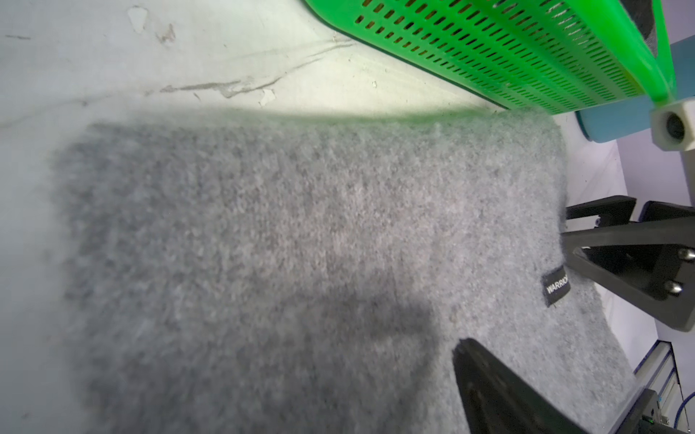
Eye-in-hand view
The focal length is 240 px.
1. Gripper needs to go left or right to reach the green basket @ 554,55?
right
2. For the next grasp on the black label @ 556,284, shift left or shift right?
right
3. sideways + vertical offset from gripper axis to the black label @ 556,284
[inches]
6.2 in to the right, 1.5 in down
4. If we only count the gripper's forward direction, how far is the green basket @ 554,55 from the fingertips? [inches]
4.6 in
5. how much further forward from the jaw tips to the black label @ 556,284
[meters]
0.077 m
